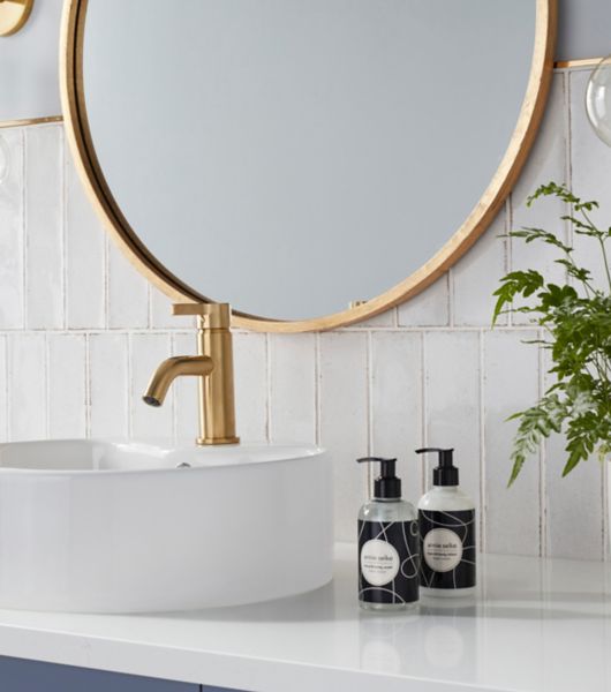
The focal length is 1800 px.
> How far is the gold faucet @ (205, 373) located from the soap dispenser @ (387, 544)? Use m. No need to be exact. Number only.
0.4
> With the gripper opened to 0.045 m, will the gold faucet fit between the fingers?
No
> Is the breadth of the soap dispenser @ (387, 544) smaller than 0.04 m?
No
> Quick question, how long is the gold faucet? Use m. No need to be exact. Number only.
0.2
